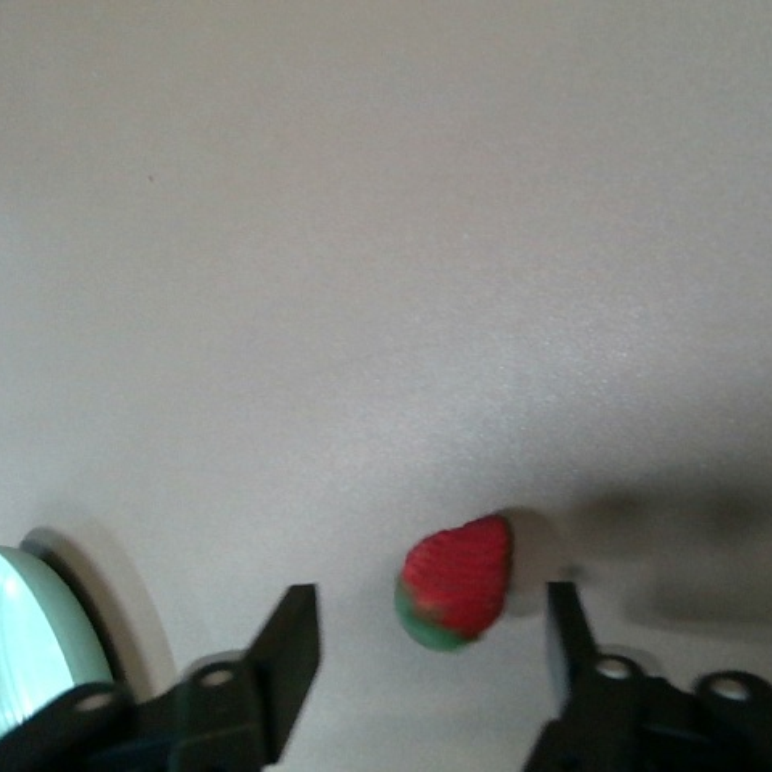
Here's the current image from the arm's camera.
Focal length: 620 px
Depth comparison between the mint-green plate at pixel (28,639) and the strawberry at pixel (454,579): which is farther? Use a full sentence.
Of the pair the mint-green plate at pixel (28,639) and the strawberry at pixel (454,579), the one farther out is the mint-green plate.

